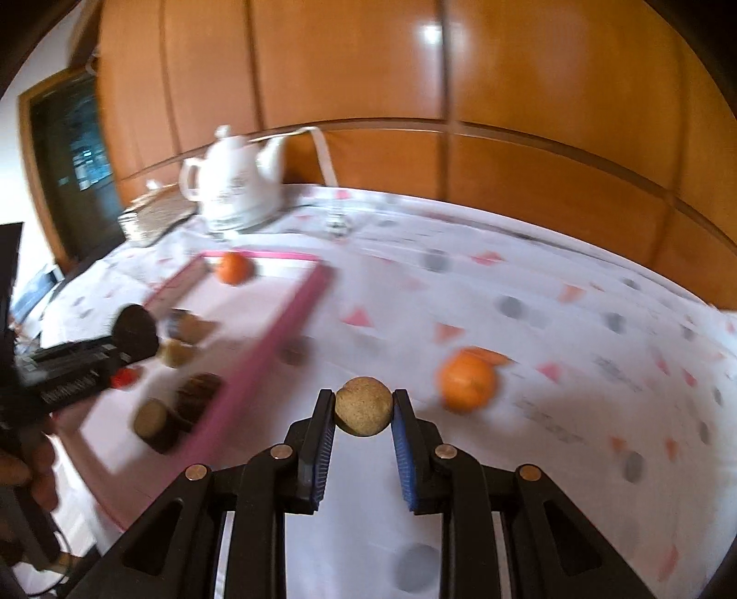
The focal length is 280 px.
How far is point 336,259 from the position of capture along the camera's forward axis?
0.319 metres

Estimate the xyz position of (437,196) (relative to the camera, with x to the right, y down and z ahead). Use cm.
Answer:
(12.4, -20.5, 42.3)

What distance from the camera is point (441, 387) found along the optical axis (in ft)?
0.609

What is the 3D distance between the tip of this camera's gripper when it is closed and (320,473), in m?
0.056

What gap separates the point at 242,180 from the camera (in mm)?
384

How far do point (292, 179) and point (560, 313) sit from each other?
1.743 feet

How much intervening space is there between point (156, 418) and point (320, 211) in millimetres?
415

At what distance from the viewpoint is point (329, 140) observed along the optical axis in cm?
43.6

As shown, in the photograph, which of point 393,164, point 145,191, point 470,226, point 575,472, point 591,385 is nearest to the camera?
point 575,472

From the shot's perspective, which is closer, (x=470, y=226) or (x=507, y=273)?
(x=507, y=273)

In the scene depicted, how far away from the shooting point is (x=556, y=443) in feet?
0.521

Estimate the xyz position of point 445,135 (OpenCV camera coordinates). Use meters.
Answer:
(0.127, -0.285, 0.353)

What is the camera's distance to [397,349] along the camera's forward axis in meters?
0.235

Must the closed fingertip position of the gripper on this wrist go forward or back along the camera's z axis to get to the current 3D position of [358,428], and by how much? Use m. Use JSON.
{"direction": "back", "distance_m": 0.027}

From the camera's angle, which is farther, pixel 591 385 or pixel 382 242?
pixel 382 242

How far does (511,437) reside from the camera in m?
0.169

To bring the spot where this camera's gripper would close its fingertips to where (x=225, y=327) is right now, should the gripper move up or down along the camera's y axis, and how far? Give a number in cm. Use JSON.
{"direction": "up", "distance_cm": 3.1}

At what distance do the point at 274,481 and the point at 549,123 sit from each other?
467 millimetres

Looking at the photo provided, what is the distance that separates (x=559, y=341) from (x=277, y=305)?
28.6 cm

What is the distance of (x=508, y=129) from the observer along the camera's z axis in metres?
0.296

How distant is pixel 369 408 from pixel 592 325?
0.940 feet

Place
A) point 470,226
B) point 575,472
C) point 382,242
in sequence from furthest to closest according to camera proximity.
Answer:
point 470,226, point 382,242, point 575,472

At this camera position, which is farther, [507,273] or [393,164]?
[393,164]

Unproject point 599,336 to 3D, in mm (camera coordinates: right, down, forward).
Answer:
(256, 16, 226)

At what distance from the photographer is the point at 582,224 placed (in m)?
0.319

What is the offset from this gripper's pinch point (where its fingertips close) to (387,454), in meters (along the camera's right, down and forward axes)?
(0.015, 0.049, 0.039)

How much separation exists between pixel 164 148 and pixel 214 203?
23.34 inches
